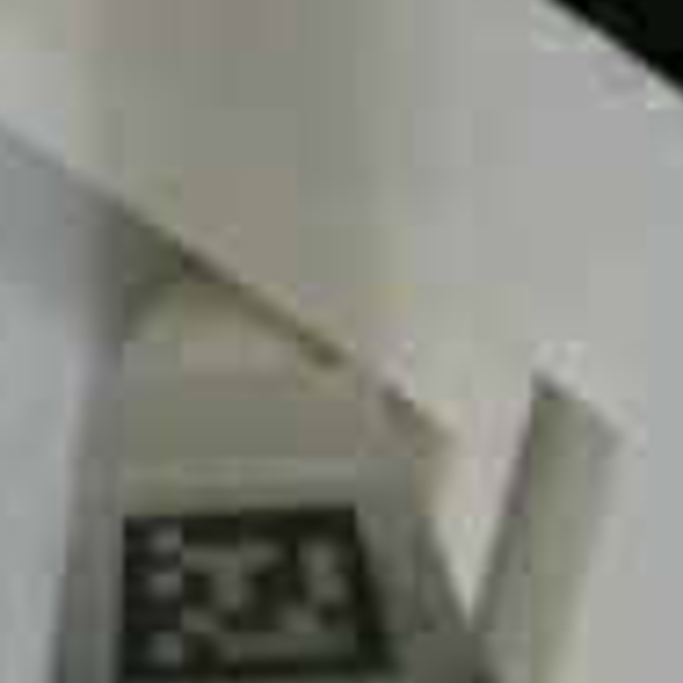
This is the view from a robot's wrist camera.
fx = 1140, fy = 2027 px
Prompt: Could you estimate how far the spot at pixel <90, 381> is from the camera? In centimeters, please.
Response: 13.9 cm.

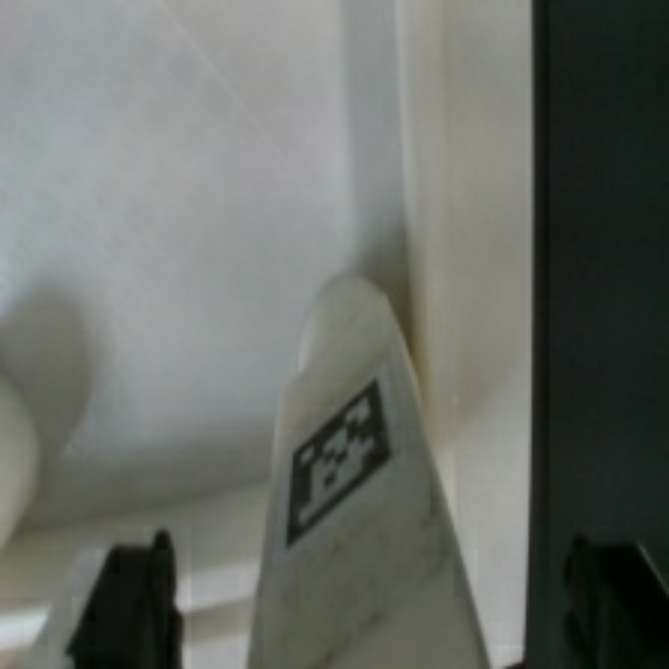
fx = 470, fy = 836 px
Prompt: Could you estimate how far the spot at pixel <55, 380> is from the camera? In centimeters, please.
Response: 13.9 cm.

